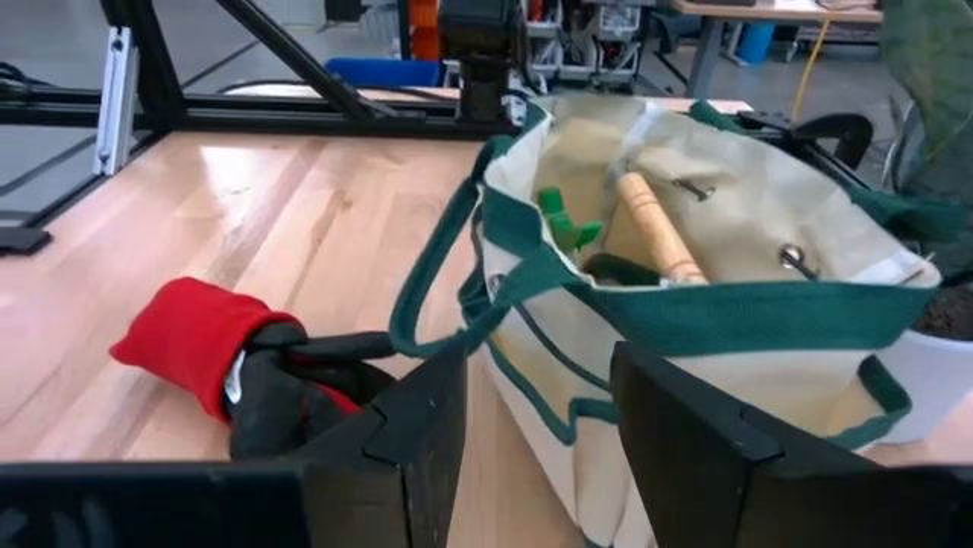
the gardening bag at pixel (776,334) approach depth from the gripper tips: 3.0 cm
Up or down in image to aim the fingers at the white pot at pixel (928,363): down
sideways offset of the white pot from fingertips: right by 20.1 cm
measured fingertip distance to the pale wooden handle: 13.7 cm
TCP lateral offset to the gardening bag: right by 7.2 cm
